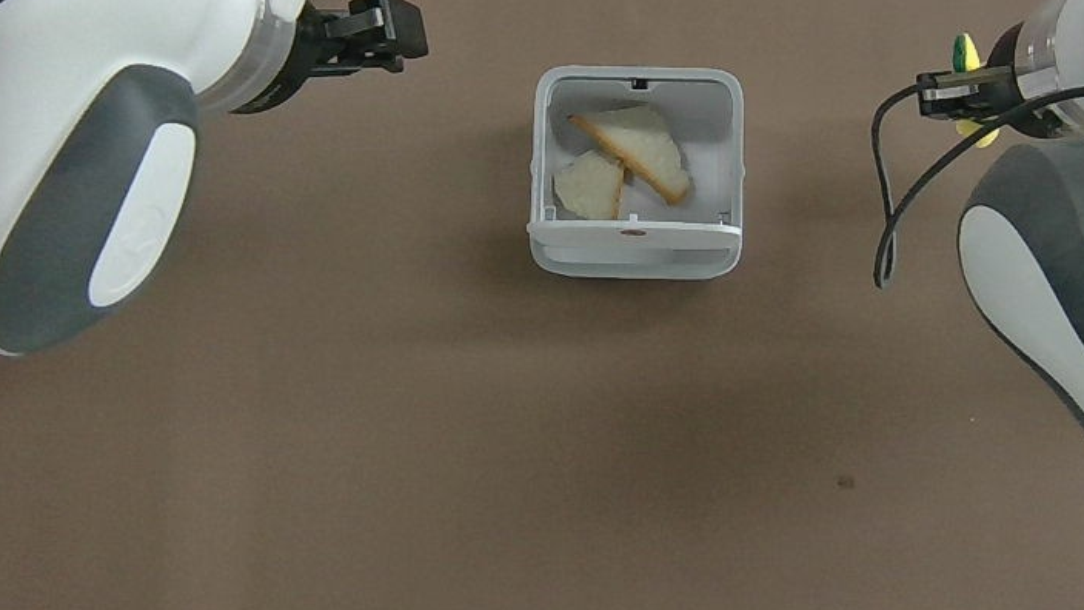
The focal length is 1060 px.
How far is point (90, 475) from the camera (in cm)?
83.1
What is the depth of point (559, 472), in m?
0.850
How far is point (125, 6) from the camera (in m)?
0.348
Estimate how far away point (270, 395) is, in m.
0.853
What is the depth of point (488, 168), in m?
0.883
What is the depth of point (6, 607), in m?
0.819
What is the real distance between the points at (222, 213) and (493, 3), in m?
0.282
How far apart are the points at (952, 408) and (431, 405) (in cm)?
42.2
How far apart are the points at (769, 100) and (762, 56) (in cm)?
3.9
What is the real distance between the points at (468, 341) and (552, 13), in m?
0.283
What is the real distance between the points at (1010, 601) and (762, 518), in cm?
20.6
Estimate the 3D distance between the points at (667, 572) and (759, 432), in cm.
13.3
